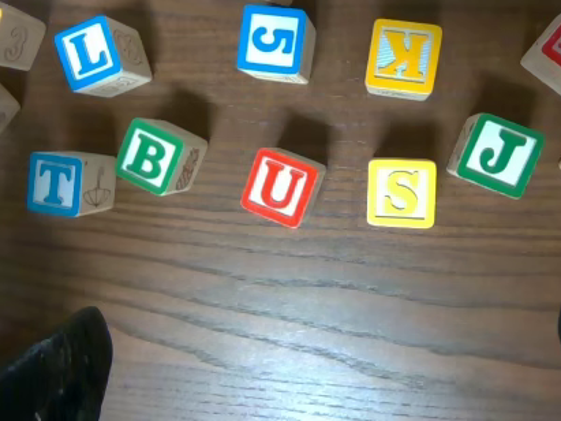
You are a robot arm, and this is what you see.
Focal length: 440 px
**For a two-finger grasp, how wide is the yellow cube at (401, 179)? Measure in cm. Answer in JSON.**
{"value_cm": 2.9}

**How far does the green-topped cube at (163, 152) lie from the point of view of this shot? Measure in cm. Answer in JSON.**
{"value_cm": 21.4}

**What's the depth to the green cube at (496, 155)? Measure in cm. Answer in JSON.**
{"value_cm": 19.1}

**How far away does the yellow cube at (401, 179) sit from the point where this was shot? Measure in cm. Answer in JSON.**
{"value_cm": 19.8}

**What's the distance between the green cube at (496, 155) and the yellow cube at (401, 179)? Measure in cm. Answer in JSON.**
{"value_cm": 4.2}

